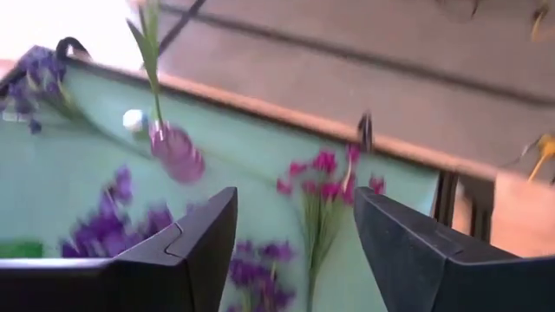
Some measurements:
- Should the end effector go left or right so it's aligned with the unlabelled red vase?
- left
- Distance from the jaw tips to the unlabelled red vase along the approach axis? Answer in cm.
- 30 cm
